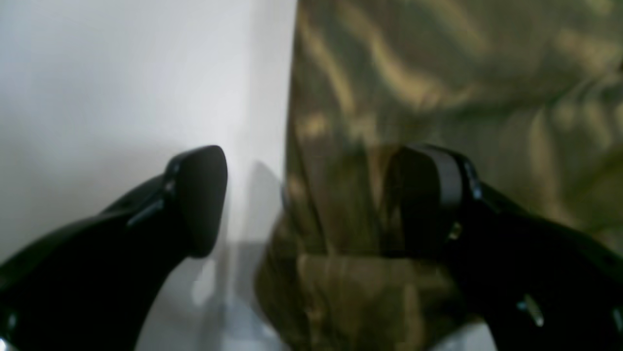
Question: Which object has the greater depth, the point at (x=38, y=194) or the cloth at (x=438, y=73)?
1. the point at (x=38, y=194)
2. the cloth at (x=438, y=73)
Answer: 1

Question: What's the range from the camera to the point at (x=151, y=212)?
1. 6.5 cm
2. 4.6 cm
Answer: 1

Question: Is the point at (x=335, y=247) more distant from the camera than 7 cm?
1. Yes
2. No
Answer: 1

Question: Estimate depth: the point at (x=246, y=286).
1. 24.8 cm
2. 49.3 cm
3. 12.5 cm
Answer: 3

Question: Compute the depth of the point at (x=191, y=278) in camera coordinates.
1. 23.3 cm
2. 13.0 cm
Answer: 2

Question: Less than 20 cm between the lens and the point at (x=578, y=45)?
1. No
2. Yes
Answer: 2

